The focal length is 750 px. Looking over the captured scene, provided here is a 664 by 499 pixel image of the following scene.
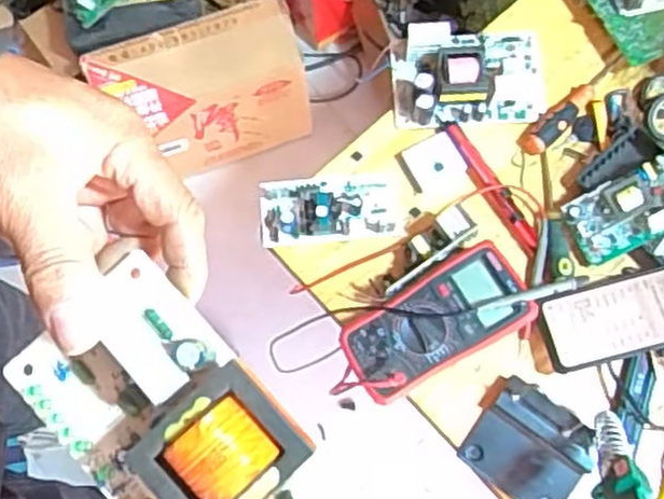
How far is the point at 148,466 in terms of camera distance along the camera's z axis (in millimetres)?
280

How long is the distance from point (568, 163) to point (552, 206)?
0.201 feet

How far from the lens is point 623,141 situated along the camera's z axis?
2.567ft

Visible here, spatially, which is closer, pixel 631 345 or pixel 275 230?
pixel 631 345

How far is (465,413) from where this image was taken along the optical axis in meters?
0.743

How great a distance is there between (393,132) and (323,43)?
0.685 m

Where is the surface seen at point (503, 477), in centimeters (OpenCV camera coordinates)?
(16.4, 21.9, 71.9)

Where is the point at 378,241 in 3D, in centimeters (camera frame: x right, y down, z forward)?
(4.9, -0.8, 78.5)

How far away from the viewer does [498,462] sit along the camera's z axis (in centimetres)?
72.3

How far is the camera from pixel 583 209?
763 mm

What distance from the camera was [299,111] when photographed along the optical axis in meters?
1.282

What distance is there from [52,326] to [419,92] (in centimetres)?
59.7

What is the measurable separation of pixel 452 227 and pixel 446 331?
0.106 m

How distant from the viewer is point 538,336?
75.4 centimetres

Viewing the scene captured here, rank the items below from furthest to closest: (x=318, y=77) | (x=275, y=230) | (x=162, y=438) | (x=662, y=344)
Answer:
1. (x=318, y=77)
2. (x=275, y=230)
3. (x=662, y=344)
4. (x=162, y=438)

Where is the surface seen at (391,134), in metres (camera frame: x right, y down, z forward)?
(0.065, -0.125, 0.820)

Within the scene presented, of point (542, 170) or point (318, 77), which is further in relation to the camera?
point (318, 77)

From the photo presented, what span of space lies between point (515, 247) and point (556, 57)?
23.4 centimetres

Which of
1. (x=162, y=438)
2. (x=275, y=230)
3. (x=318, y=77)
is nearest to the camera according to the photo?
(x=162, y=438)

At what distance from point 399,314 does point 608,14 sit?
0.406m

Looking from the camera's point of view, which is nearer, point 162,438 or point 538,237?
point 162,438

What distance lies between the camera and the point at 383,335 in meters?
0.729

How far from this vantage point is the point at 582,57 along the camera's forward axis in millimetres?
845
